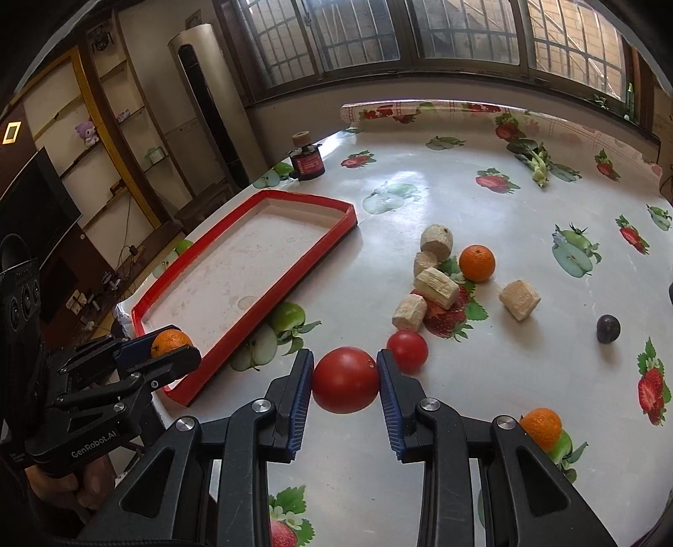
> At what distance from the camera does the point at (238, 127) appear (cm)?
~157.3 cm
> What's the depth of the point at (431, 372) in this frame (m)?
~0.187 m
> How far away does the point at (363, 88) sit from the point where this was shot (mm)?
~1170 mm
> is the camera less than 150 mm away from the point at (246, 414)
yes
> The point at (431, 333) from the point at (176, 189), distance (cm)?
~223.5 cm
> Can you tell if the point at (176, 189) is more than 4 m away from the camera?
no
